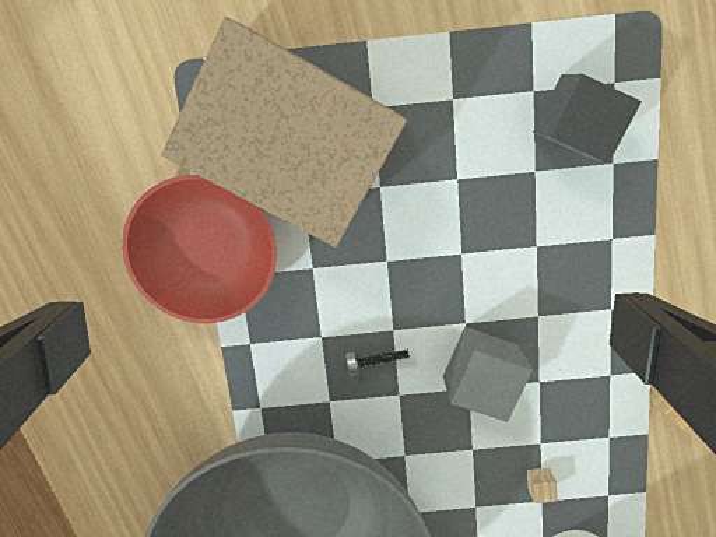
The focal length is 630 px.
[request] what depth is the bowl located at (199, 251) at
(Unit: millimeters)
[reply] 410
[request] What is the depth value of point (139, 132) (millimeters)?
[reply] 393
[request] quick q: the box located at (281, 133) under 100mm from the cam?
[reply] nope
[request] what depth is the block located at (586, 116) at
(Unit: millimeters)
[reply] 354
